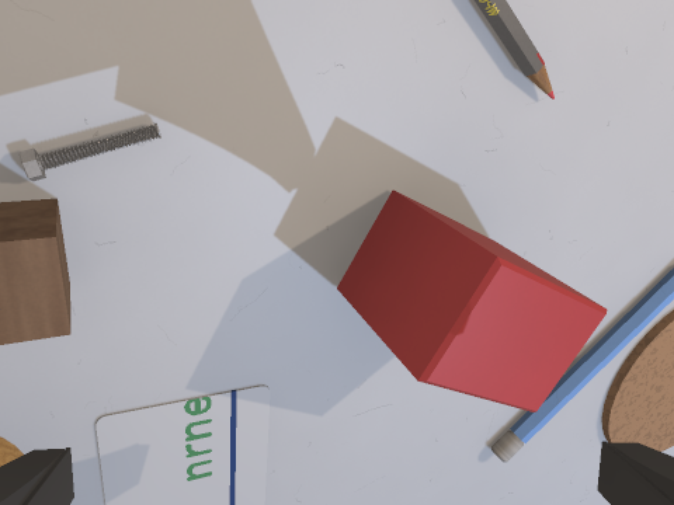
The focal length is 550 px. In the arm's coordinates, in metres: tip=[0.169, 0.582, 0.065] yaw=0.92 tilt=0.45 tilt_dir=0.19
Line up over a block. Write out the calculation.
Block: pixel (465, 307)
Going straight down, the gripper lands at: (246, 302)
Error right in the image ≈ 0.039 m
Error up in the image ≈ 0.017 m
Image right, in the arm's axes = (cos(yaw), sin(yaw)) = (cos(0.92), sin(0.92)) = (0.606, 0.796)
Image up, in the arm's axes = (-sin(yaw), cos(yaw)) = (-0.796, 0.606)
Move = error right × image right + error up × image up = 0.039 × (0.606, 0.796) + 0.017 × (-0.796, 0.606) = (0.010, 0.041) m
Target = tip + move = (0.169, 0.582) + (0.010, 0.041) = (0.179, 0.623) m
Distance to move = √(0.010² + 0.041²) = 0.042 m
Already lined up (within 0.02 m)? 0.042 ≥ 0.02, so no
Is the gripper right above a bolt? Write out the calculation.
Bolt: pixel (80, 152)
Going straight down, the gripper lands at: (246, 302)
Error right in the image ≈ -0.038 m
Error up in the image ≈ 0.050 m
Image right, in the arm's axes = (cos(yaw), sin(yaw)) = (cos(0.92), sin(0.92)) = (0.606, 0.796)
Image up, in the arm's axes = (-sin(yaw), cos(yaw)) = (-0.796, 0.606)
Move = error right × image right + error up × image up = -0.038 × (0.606, 0.796) + 0.050 × (-0.796, 0.606) = (-0.063, 0.000) m
Target = tip + move = (0.169, 0.582) + (-0.063, 0.000) = (0.106, 0.582) m
Distance to move = √((-0.063)² + 0.000²) = 0.063 m
Lined up (within 0.02 m)? 0.063 ≥ 0.02, so no
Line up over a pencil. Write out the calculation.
Pencil: pixel (598, 357)
Going straight down, the gripper lands at: (246, 302)
Error right in the image ≈ 0.150 m
Error up in the image ≈ -0.055 m
Image right, in the arm's axes = (cos(yaw), sin(yaw)) = (cos(0.92), sin(0.92)) = (0.606, 0.796)
Image up, in the arm's axes = (-sin(yaw), cos(yaw)) = (-0.796, 0.606)
Move = error right × image right + error up × image up = 0.150 × (0.606, 0.796) + (-0.055) × (-0.796, 0.606) = (0.135, 0.086) m
Target = tip + move = (0.169, 0.582) + (0.135, 0.086) = (0.304, 0.668) m
Distance to move = √(0.135² + 0.086²) = 0.160 m
Already lined up (within 0.02 m)? 0.160 ≥ 0.02, so no
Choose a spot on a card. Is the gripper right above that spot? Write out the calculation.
Card: pixel (188, 450)
Going straight down, the gripper lands at: (246, 302)
Error right in the image ≈ -0.021 m
Error up in the image ≈ -0.052 m
Image right, in the arm's axes = (cos(yaw), sin(yaw)) = (cos(0.92), sin(0.92)) = (0.606, 0.796)
Image up, in the arm's axes = (-sin(yaw), cos(yaw)) = (-0.796, 0.606)
Move = error right × image right + error up × image up = -0.021 × (0.606, 0.796) + (-0.052) × (-0.796, 0.606) = (0.029, -0.048) m
Target = tip + move = (0.169, 0.582) + (0.029, -0.048) = (0.198, 0.534) m
Distance to move = √(0.029² + (-0.048)²) = 0.056 m
Lined up (within 0.02 m)? 0.056 ≥ 0.02, so no
